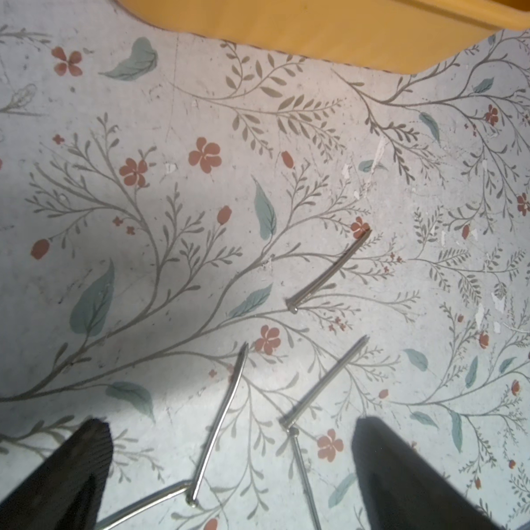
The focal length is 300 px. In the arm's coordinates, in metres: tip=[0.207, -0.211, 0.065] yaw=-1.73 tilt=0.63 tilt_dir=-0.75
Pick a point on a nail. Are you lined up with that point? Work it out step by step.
Nail: at (242, 356)
Spot straight below the gripper: (188, 381)
Gap right in the picture ~ 0.028 m
Gap up in the picture ~ 0.009 m
Picture right, in the arm's axes = (cos(yaw), sin(yaw)) = (cos(-1.73), sin(-1.73)) = (-0.159, -0.987)
Picture up, in the arm's axes = (-sin(yaw), cos(yaw)) = (0.987, -0.159)
Move = gap right * picture right + gap up * picture up = 0.028 * (-0.159, -0.987) + 0.009 * (0.987, -0.159) = (0.004, -0.029) m
New position = tip + move = (0.207, -0.211) + (0.004, -0.029) = (0.211, -0.240) m
Length of the move = sqrt(0.004**2 + (-0.029)**2) = 0.029 m
Lined up (within 0.02 m)? 0.029 >= 0.02, so no
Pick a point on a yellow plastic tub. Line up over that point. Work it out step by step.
Yellow plastic tub: at (395, 35)
Spot straight below the gripper: (188, 381)
Gap right in the picture ~ 0.095 m
Gap up in the picture ~ 0.159 m
Picture right, in the arm's axes = (cos(yaw), sin(yaw)) = (cos(-1.73), sin(-1.73)) = (-0.159, -0.987)
Picture up, in the arm's axes = (-sin(yaw), cos(yaw)) = (0.987, -0.159)
Move = gap right * picture right + gap up * picture up = 0.095 * (-0.159, -0.987) + 0.159 * (0.987, -0.159) = (0.142, -0.119) m
New position = tip + move = (0.207, -0.211) + (0.142, -0.119) = (0.349, -0.330) m
Length of the move = sqrt(0.142**2 + (-0.119)**2) = 0.185 m
Lined up before moving (within 0.02 m)? 0.185 >= 0.02, so no
